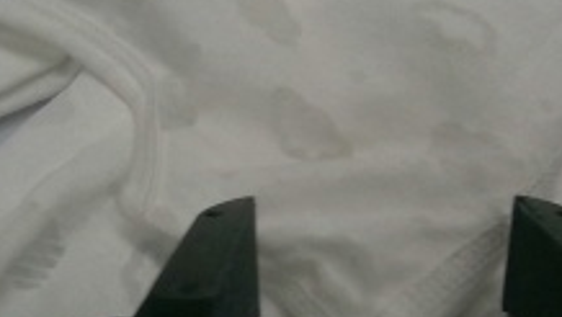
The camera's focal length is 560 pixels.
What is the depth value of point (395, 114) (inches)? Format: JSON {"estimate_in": 4.3}
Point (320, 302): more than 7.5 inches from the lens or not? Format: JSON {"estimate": false}
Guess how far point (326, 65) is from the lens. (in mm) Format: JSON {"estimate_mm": 120}
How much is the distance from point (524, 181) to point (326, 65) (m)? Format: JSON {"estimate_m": 0.047}
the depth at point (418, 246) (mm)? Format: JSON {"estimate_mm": 93}
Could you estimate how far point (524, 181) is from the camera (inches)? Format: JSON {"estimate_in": 3.9}
